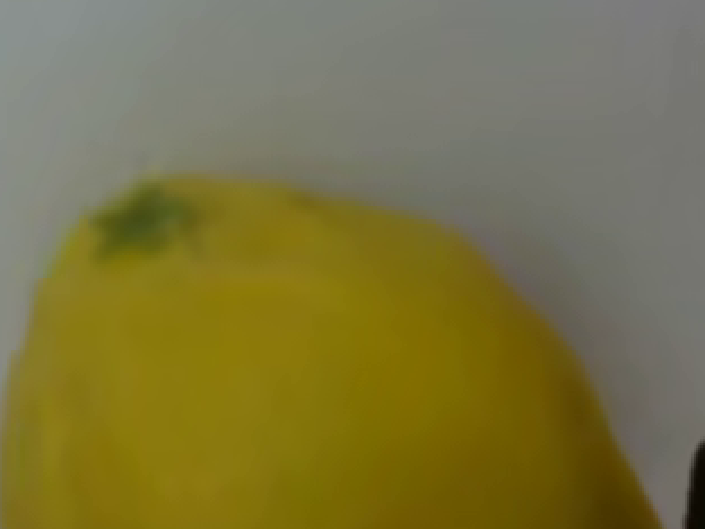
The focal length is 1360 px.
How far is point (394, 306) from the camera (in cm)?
13.0
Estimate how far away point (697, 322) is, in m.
0.182
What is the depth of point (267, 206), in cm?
14.0
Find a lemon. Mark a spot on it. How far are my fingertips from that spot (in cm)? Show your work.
Where the fingertips would meet: at (208, 528), depth ≈ 12.0 cm
Lemon: at (312, 475), depth ≈ 12.2 cm
Ahead = object depth - fingertip depth = 12.2 - 12.0 = 0.2 cm
Right of the fingertips ≈ 0.9 cm
Down from the fingertips ≈ -0.4 cm
Total distance = sqrt(ahead^2 + right^2 + down^2) = sqrt(0.2^2 + 0.9^2 + (-0.4)^2) = 1.0 cm
